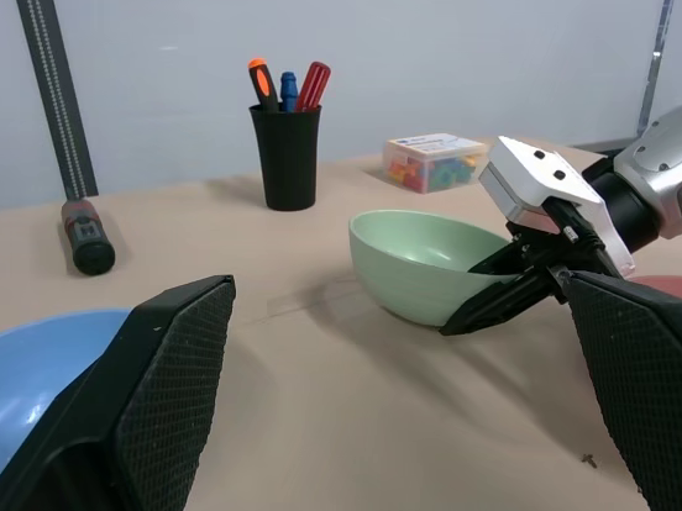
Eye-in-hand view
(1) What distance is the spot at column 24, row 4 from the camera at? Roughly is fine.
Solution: Roughly 69 centimetres.
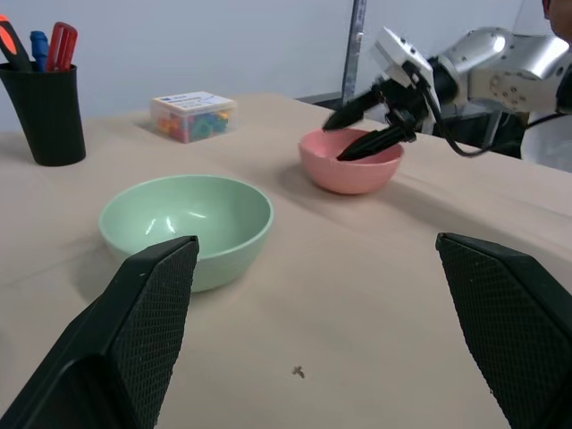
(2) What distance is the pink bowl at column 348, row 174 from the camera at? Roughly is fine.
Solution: Roughly 40 centimetres.
